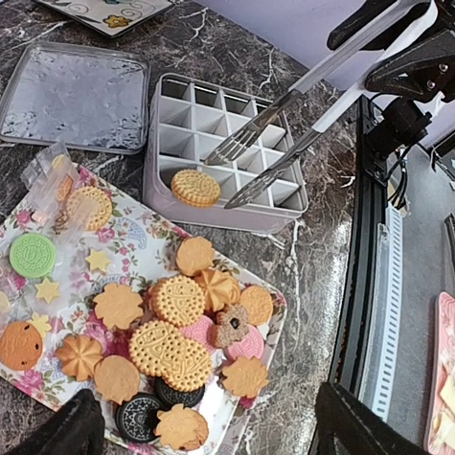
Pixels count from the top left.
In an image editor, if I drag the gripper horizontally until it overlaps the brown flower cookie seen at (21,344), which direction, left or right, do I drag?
Left.

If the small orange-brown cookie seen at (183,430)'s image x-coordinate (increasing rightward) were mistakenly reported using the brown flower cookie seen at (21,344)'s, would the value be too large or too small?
Too small.

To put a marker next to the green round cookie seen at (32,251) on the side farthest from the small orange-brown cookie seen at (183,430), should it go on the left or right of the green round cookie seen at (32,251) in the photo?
Left.

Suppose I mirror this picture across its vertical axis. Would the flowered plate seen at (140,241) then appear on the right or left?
Right.

